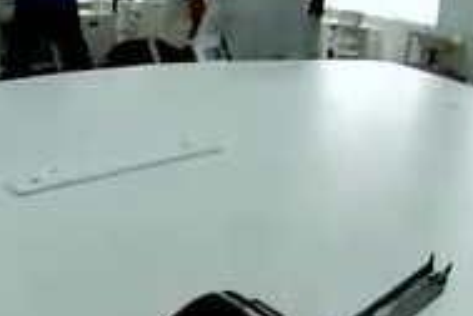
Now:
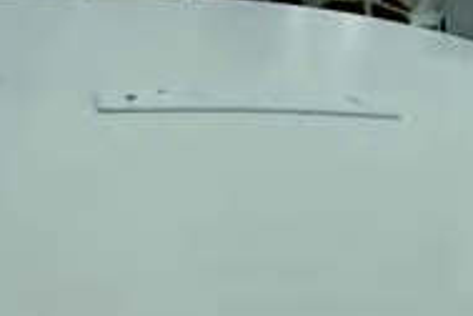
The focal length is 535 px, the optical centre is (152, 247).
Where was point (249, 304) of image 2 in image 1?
[183, 283]
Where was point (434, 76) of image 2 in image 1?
[235, 108]
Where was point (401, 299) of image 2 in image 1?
[264, 260]
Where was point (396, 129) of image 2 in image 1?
[222, 159]
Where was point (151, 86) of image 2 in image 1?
[45, 167]
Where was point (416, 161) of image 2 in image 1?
[243, 178]
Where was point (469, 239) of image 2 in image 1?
[293, 218]
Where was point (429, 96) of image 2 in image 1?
[237, 126]
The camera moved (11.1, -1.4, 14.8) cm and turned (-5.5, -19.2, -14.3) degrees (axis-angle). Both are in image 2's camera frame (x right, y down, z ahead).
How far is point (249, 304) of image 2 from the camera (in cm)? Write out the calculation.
In image 1: (183, 283)
Lens distortion: small
Without the rotation = (183, 283) rotated by (5.5, 19.2, 14.3) degrees = (367, 263)
Shift in x = 367 - 249 = 118 px
Pixels from centre = 367 - 152 = 215 px
Depth = (focal length × move right - pixels from centre × move ahead) / shift = (535 × 11.1 - 215 × 14.8) / 118 = (5938.5 - 3182) / 118 = 2756.5 / 118 = 23.4 cm
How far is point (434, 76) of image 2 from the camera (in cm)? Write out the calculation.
In image 1: (235, 108)
Lens distortion: too large to triangulate
Depth by eye ≈ 61.4 cm
